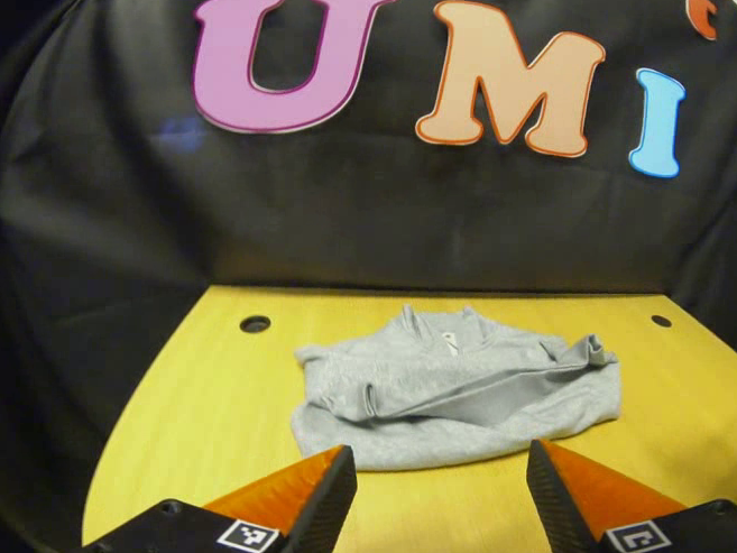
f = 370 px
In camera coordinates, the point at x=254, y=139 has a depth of 0.497 m.
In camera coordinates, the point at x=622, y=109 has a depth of 0.471 m.
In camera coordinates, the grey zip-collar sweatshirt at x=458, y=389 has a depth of 0.379 m.
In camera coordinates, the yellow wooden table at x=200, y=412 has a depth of 0.387 m.
